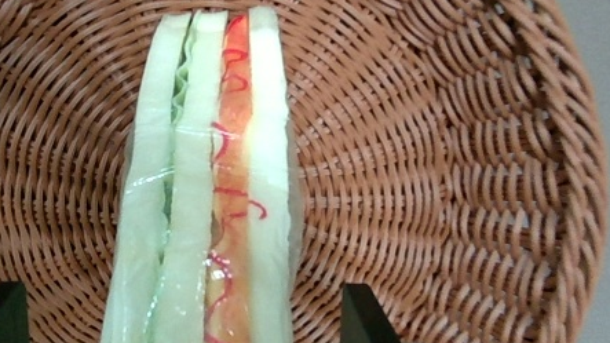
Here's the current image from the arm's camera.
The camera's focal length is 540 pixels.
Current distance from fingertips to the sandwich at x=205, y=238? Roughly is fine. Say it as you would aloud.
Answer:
Two centimetres
